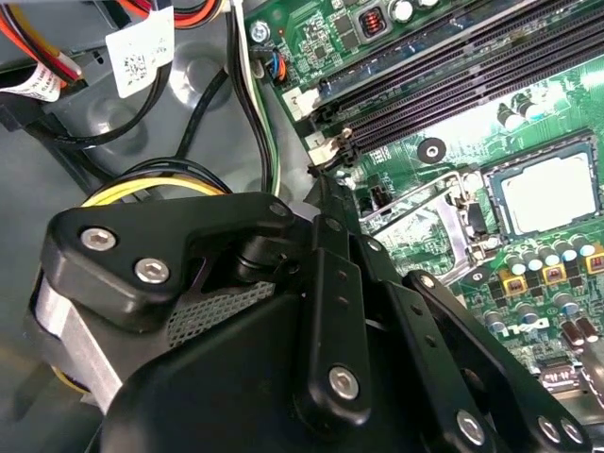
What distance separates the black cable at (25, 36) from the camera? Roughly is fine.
Roughly 9 centimetres from the viewpoint.

